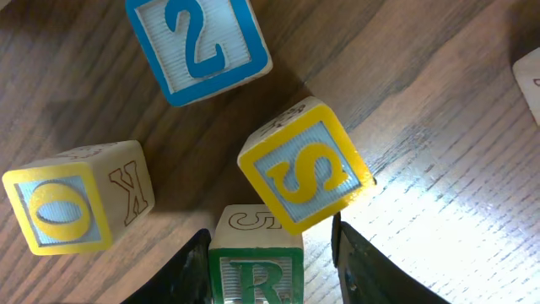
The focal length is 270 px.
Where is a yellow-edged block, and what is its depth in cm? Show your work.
Location: (300, 163)
Edge pixels: (261, 195), (349, 138)
Span in pixels = sqrt((349 - 261)**2 + (195 - 138)**2) = 105 px
Real span ~ 2.9 cm
Distance from the camera = focal length * real span / span in pixels = 270 * 2.9 / 105 = 7.5 cm
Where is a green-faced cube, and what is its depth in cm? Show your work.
Location: (256, 256)
Edge pixels: (209, 254), (303, 254)
Span in pixels = 303 - 209 = 94 px
Real span ~ 2.9 cm
Distance from the camera = focal length * real span / span in pixels = 270 * 2.9 / 94 = 8.3 cm
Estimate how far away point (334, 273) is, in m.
0.119
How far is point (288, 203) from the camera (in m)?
0.079
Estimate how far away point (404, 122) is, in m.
0.102
